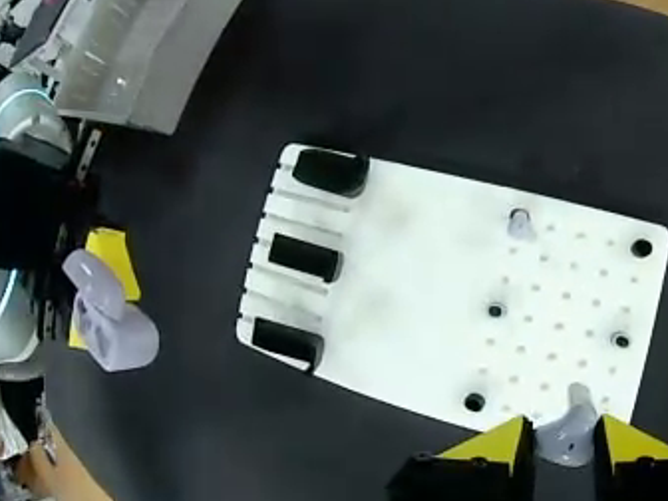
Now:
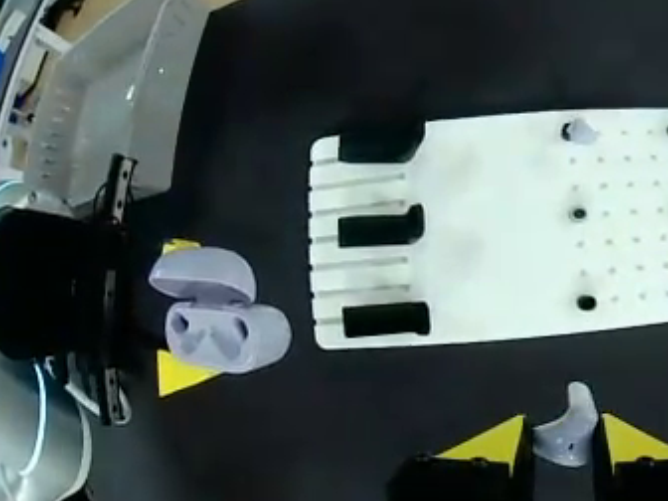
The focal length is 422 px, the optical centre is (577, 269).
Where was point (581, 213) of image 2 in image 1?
[500, 310]
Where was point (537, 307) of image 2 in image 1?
[427, 385]
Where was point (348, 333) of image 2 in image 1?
[254, 341]
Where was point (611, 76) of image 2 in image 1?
[593, 165]
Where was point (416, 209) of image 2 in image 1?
[334, 253]
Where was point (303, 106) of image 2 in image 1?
[296, 100]
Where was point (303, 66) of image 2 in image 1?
[309, 60]
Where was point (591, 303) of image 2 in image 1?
[479, 404]
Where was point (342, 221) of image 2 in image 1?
[277, 237]
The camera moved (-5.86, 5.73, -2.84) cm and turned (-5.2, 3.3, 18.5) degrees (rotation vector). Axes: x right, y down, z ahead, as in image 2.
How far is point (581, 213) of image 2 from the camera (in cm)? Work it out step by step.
In image 1: (500, 310)
Lens distortion: small
With the camera's turn undone = (500, 310) rotated by (5.2, -3.3, -18.5) degrees = (487, 299)
Disparity in x = 487 - 581 = -94 px
Pixels from centre = 487 - 577 = -90 px
Depth = (focal length · move right - pixels from centre · move ahead) / disparity = (422 · (-5.86) - (-90) · (-2.84)) / (-94) = (-2472.92 - 255.6) / (-94) = -2728.52 / (-94) = 29.0 cm
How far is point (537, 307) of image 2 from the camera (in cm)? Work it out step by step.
In image 1: (427, 385)
Lens distortion: too large to triangulate
Depth ≈ 28.2 cm
